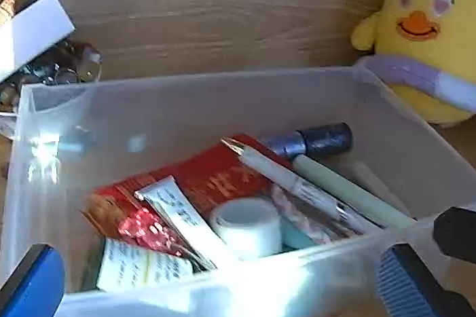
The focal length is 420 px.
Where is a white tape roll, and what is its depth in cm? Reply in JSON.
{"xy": [248, 222], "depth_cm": 22.1}
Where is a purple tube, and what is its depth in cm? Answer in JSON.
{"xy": [310, 140], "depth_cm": 31.6}
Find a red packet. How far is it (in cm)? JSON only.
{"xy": [222, 181], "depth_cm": 27.0}
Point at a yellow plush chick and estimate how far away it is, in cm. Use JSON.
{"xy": [446, 34], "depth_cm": 33.0}
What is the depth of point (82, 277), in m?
0.226
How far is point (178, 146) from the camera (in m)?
0.306
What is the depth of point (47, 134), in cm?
26.4
